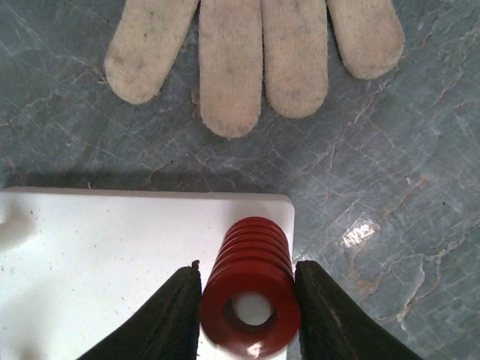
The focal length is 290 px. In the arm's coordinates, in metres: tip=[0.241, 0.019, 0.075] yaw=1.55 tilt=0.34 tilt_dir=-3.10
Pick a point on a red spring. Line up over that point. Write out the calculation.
Red spring: at (251, 289)
Going straight down, the gripper lands at: (240, 279)
Offset right in the image ≈ 0.004 m
Offset up in the image ≈ 0.002 m
Image right, in the arm's axes = (cos(yaw), sin(yaw)) = (cos(1.55), sin(1.55)) = (0.021, 1.000)
Image up, in the arm's axes = (-sin(yaw), cos(yaw)) = (-1.000, 0.021)
Move = offset right · image right + offset up · image up = 0.004 · (0.021, 1.000) + 0.002 · (-1.000, 0.021) = (-0.002, 0.004) m
New position = tip + move = (0.241, 0.019) + (-0.002, 0.004) = (0.239, 0.023) m
Length of the move = √((-0.002)² + 0.004²) = 0.004 m
Lined up before moving (within 0.02 m)? 0.004 < 0.02, so yes
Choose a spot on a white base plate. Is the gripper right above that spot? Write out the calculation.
White base plate: at (113, 255)
Going straight down, the gripper lands at: (240, 279)
Offset right in the image ≈ -0.068 m
Offset up in the image ≈ -0.013 m, ignoring height (the point only appears above the landing spot because of the viewpoint)
Image right, in the arm's axes = (cos(yaw), sin(yaw)) = (cos(1.55), sin(1.55)) = (0.021, 1.000)
Image up, in the arm's axes = (-sin(yaw), cos(yaw)) = (-1.000, 0.021)
Move = offset right · image right + offset up · image up = -0.068 · (0.021, 1.000) + (-0.013) · (-1.000, 0.021) = (0.012, -0.068) m
New position = tip + move = (0.241, 0.019) + (0.012, -0.068) = (0.253, -0.049) m
Length of the move = √(0.012² + (-0.068)²) = 0.069 m
Lined up (within 0.02 m)? 0.069 ≥ 0.02, so no
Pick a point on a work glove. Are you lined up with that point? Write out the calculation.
Work glove: at (255, 52)
Going straight down, the gripper lands at: (240, 279)
Offset right in the image ≈ 0.006 m
Offset up in the image ≈ 0.086 m
Image right, in the arm's axes = (cos(yaw), sin(yaw)) = (cos(1.55), sin(1.55)) = (0.021, 1.000)
Image up, in the arm's axes = (-sin(yaw), cos(yaw)) = (-1.000, 0.021)
Move = offset right · image right + offset up · image up = 0.006 · (0.021, 1.000) + 0.086 · (-1.000, 0.021) = (-0.086, 0.008) m
New position = tip + move = (0.241, 0.019) + (-0.086, 0.008) = (0.155, 0.027) m
Length of the move = √((-0.086)² + 0.008²) = 0.086 m
Lined up (within 0.02 m)? 0.086 ≥ 0.02, so no
